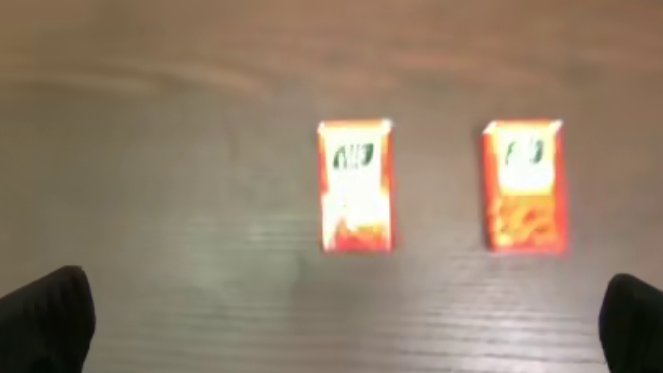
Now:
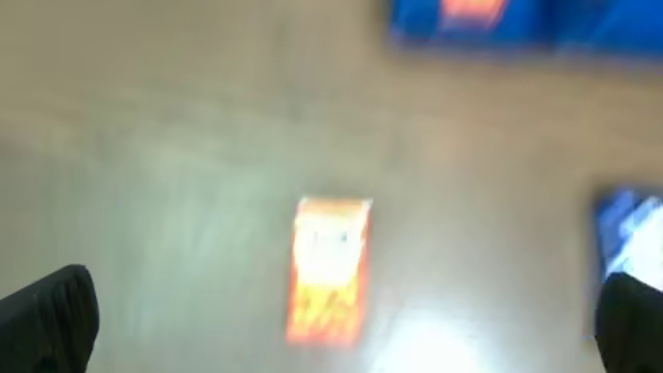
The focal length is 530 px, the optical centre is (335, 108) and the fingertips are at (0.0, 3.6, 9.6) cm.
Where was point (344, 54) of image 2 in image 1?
out of view
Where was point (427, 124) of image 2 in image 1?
[599, 42]
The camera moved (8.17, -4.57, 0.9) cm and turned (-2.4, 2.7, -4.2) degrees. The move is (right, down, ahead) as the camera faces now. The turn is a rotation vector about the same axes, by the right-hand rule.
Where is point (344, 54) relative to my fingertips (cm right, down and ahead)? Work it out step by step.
In image 1: out of view, so can't triangulate
Depth ≈ 30.2 cm
Right of the camera = (x - centre x) * depth / focal length = (344 - 335) * 30.2 / 530 = 0.5 cm
Down from the camera = (y - centre y) * depth / focal length = (54 - 108) * 30.2 / 530 = -3.1 cm
Offset = (right, down, depth) - fingertips = (0.5, -3.1, 30.2) - (0.0, 3.6, 9.6) = (0.5, -6.7, 20.6) cm
If I closed now, would that point be between the fingertips? no
